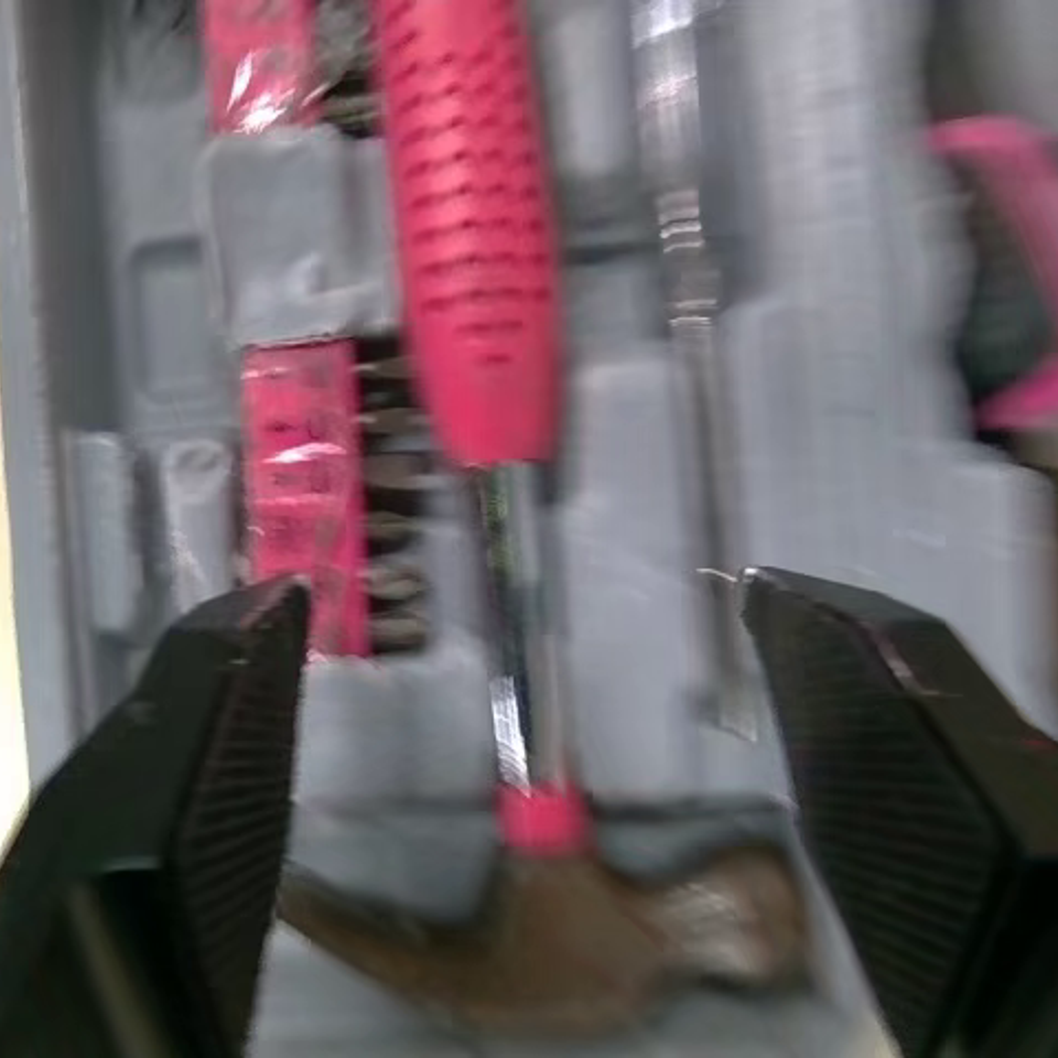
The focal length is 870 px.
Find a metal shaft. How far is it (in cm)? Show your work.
Location: (527, 693)
Opposite edges: (503, 466), (536, 784)
Size in the image = sqrt((536 - 503)^2 + (784 - 466)^2) = 320 px
Actual size ≈ 4.6 cm
Depth = focal length * actual size / size in the image = 870 * 4.6 / 320 = 12.5 cm
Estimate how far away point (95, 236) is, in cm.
13.7
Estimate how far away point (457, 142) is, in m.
0.123
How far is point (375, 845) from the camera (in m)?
0.130
